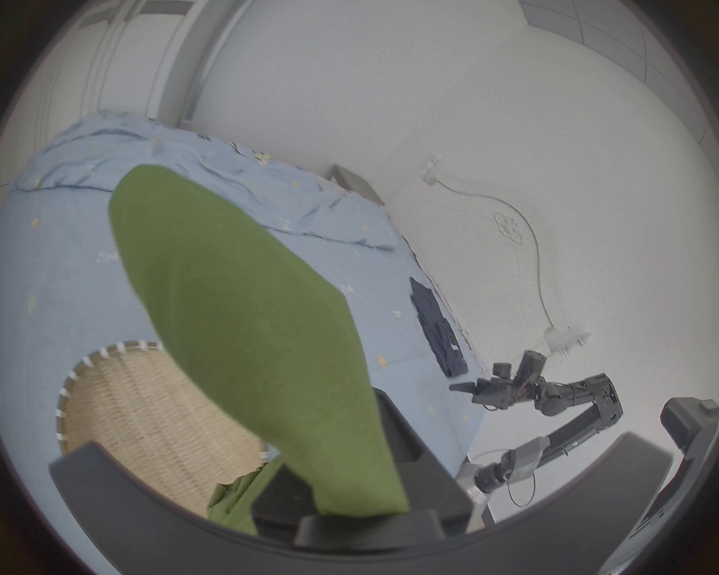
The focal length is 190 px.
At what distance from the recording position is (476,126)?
0.96 meters

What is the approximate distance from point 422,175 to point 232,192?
1266mm

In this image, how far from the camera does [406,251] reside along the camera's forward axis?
1187 millimetres

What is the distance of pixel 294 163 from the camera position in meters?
1.33

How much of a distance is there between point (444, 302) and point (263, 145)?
5.417 ft

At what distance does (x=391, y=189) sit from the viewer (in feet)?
4.97

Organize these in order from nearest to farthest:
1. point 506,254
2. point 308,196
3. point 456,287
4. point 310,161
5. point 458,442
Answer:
point 458,442 < point 308,196 < point 506,254 < point 456,287 < point 310,161

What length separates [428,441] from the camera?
437 millimetres

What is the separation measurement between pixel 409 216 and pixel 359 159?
737 mm

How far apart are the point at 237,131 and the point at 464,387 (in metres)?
1.78

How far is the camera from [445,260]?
113.9cm

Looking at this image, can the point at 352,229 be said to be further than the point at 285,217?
Yes

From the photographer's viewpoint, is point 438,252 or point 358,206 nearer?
point 358,206

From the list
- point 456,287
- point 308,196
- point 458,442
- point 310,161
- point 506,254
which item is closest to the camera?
point 458,442

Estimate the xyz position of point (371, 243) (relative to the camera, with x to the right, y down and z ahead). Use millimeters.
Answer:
(55, -206, 888)

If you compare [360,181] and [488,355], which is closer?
[488,355]

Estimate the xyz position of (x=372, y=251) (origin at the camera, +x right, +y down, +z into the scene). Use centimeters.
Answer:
(5.8, -16.9, 89.2)

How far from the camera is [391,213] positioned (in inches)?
56.43

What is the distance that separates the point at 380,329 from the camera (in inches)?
23.55

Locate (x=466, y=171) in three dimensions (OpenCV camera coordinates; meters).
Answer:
(0.685, -0.745, 1.029)

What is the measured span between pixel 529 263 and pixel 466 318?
45.5 cm

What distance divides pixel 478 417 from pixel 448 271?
80.5cm

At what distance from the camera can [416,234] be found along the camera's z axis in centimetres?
127.9
